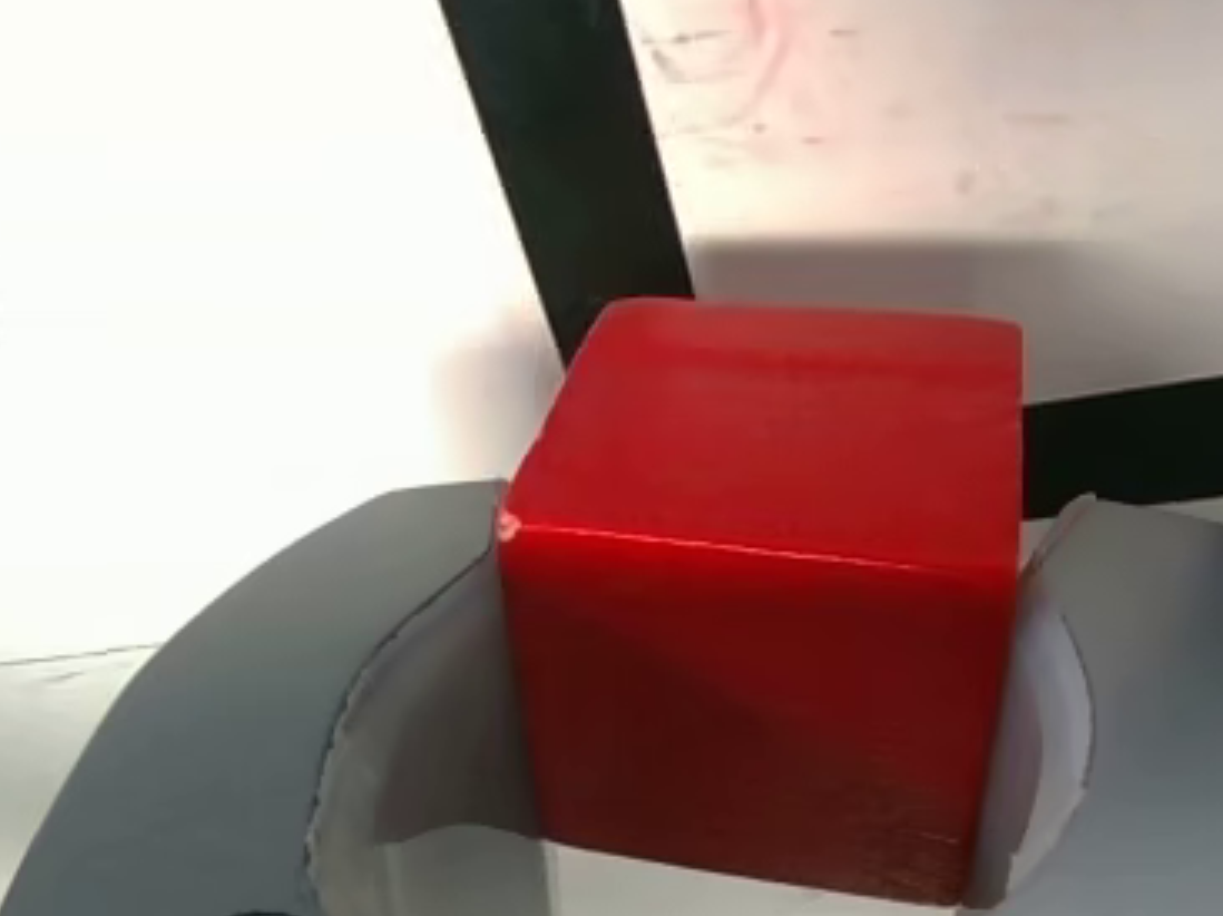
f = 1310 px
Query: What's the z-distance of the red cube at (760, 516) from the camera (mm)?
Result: Depth: 101 mm.
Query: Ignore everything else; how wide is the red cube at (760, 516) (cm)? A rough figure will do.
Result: It measures about 4 cm.
